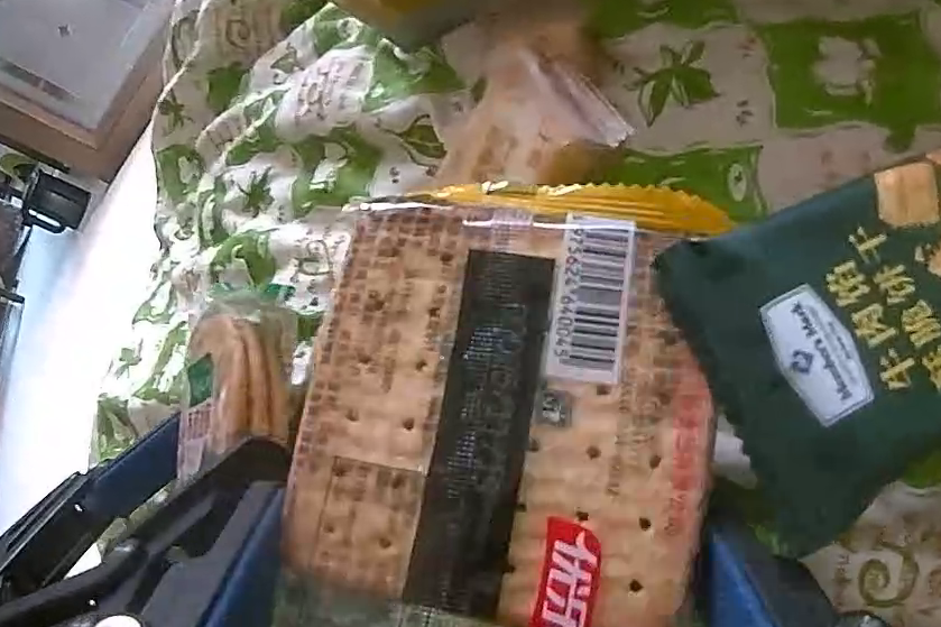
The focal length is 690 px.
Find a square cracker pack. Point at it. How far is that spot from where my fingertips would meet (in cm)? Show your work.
Where the fingertips would meet: pixel (494, 499), depth ≈ 12.9 cm
Square cracker pack: pixel (508, 378), depth ≈ 10.8 cm
Ahead = object depth − fingertip depth = 10.8 − 12.9 = -2.1 cm
Right of the fingertips ≈ 0.2 cm
Down from the fingertips ≈ -2.6 cm
Total distance = √(ahead² + right² + down²) = √((-2.1)² + 0.2² + (-2.6)²) = 3.3 cm
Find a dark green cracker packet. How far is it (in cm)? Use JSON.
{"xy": [858, 328], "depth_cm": 9.8}
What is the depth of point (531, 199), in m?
0.12
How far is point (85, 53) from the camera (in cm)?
173.7
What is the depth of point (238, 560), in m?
0.09
